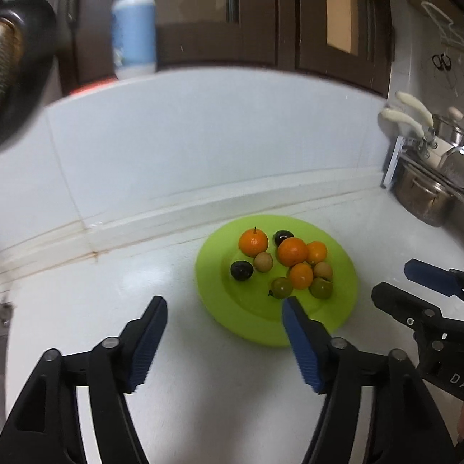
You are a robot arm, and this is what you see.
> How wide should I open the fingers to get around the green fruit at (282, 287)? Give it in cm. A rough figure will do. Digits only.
3
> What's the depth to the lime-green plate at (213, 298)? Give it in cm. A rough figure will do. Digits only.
25
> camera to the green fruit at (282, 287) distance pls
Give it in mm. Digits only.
245
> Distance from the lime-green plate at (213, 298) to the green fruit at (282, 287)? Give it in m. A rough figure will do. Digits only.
0.08
